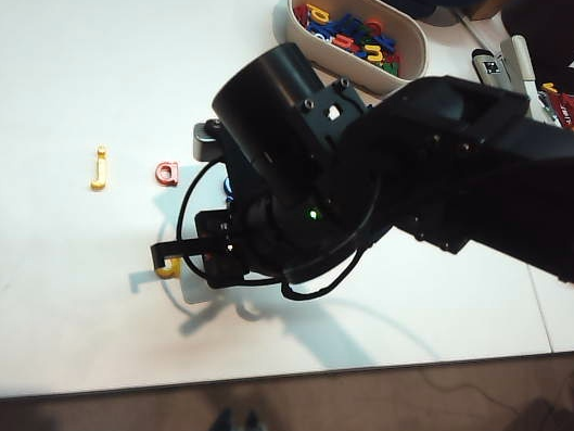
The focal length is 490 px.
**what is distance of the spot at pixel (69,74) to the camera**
19.0 inches

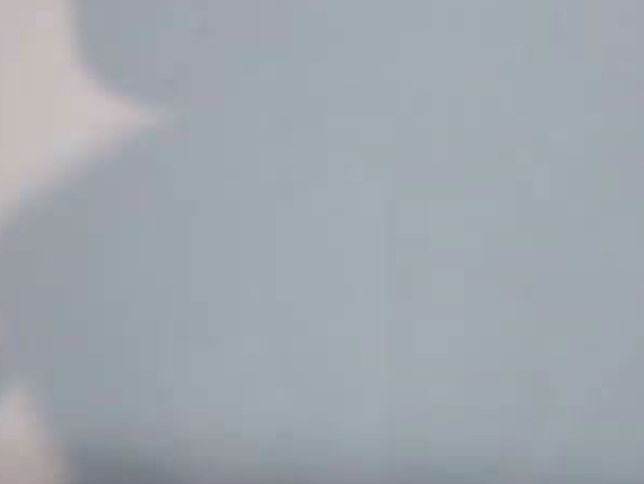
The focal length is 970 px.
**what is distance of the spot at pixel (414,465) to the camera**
3.7 inches

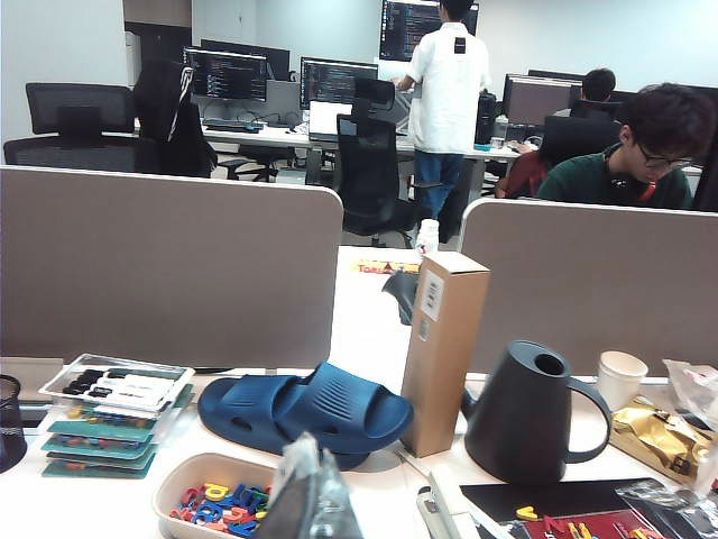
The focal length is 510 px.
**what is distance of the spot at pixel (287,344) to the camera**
34.2 inches

